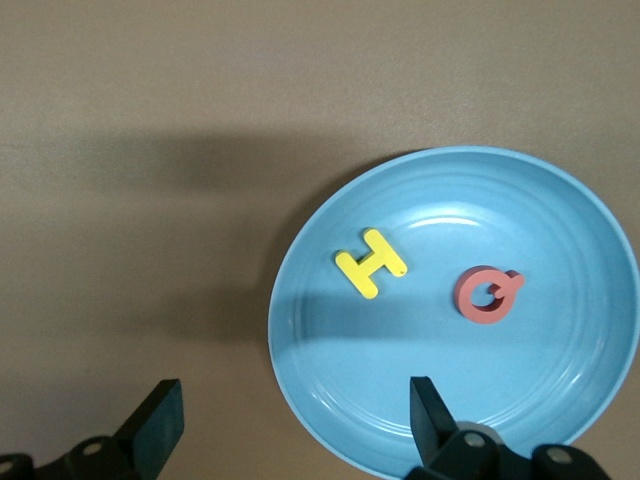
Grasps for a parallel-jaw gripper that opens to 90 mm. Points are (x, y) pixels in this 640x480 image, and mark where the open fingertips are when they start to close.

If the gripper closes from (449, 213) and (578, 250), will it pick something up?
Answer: No

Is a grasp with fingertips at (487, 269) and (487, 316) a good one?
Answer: No

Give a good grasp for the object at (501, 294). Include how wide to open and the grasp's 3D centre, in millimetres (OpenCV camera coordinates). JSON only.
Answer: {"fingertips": [[485, 224], [488, 357]], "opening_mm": 80, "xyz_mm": [93, 29, 218]}

